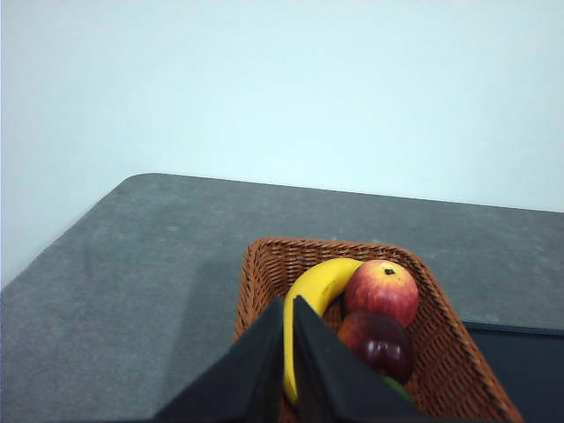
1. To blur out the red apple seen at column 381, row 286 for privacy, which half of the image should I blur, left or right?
right
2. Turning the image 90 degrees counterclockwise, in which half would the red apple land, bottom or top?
top
